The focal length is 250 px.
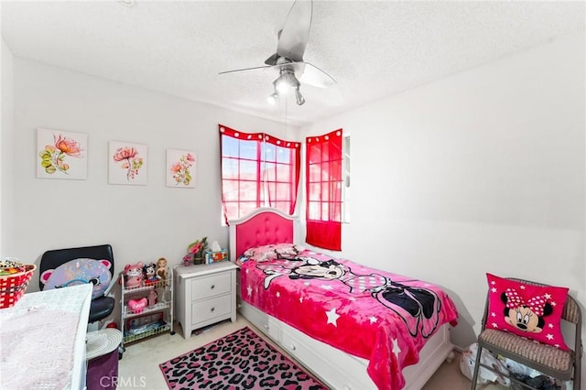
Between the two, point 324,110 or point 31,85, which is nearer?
point 31,85

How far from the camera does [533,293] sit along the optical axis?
185 centimetres

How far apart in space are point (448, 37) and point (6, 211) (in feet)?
12.1

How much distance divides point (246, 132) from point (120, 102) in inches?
59.0

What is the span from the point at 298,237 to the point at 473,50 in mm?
3035

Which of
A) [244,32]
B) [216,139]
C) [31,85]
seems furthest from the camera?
[216,139]

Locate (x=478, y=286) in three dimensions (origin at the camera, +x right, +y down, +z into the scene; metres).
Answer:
(1.69, 0.83, 2.25)

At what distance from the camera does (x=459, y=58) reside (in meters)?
2.13

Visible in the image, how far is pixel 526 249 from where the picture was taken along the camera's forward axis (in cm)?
200

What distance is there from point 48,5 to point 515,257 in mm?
3828

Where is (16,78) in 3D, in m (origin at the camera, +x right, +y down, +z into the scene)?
(-2.36, -1.00, 2.10)

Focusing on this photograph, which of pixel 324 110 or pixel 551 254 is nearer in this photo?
pixel 551 254

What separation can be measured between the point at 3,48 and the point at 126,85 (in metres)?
0.86

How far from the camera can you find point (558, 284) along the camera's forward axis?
1.87 m

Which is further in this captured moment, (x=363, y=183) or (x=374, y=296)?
(x=363, y=183)

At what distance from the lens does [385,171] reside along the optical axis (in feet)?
9.86

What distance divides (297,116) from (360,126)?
97 cm

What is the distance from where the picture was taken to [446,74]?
2414 mm

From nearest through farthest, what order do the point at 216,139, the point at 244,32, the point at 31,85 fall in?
the point at 244,32
the point at 31,85
the point at 216,139

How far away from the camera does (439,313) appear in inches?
81.3

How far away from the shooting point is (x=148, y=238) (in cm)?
273

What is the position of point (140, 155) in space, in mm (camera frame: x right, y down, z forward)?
(-1652, -432, 2668)

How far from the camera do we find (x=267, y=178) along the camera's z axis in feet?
12.3
